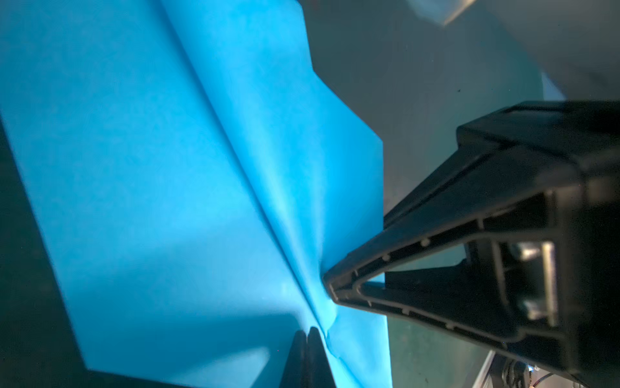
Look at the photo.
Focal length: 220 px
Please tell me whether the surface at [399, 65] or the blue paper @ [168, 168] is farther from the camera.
the surface at [399, 65]
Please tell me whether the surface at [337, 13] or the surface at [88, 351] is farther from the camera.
the surface at [337, 13]
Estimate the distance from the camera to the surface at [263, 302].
approximately 8.8 cm
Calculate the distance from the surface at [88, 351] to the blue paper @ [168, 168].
approximately 5.3 cm
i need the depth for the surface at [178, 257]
approximately 6.9 cm
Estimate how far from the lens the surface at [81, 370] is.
approximately 6.0 cm
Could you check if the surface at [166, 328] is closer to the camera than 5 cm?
no
